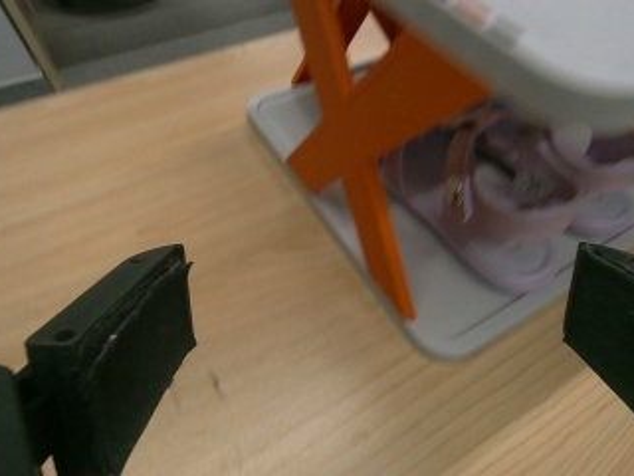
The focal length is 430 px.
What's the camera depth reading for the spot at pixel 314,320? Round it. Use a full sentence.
The image puts the spot at pixel 314,320 at a depth of 10 in.

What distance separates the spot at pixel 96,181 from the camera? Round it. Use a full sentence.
The image puts the spot at pixel 96,181 at a depth of 12 in.

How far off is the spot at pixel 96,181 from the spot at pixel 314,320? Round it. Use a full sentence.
Measured in 3D, the distance from the spot at pixel 314,320 to the spot at pixel 96,181 is 7 in.

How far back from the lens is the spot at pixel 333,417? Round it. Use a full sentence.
In this image, the depth of the spot at pixel 333,417 is roughly 8 in.

